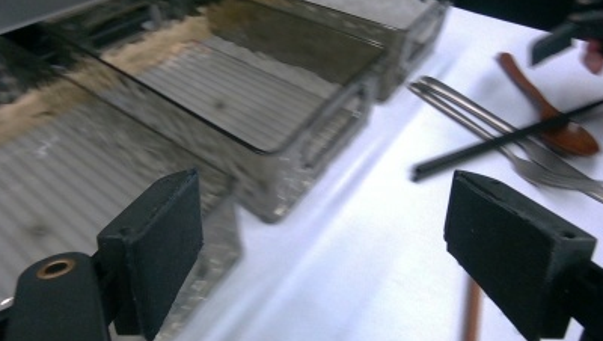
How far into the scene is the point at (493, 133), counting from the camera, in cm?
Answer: Approx. 31.4 cm
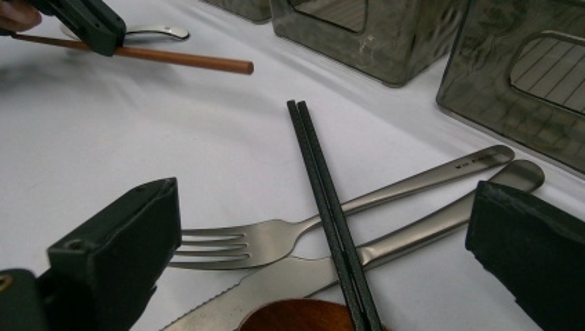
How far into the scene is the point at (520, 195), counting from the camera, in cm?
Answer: Approx. 7.3 cm
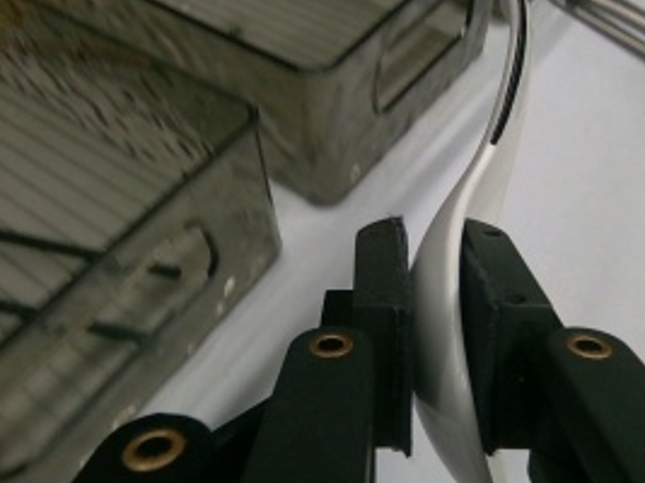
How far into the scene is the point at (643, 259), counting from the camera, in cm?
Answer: Approx. 21.3 cm
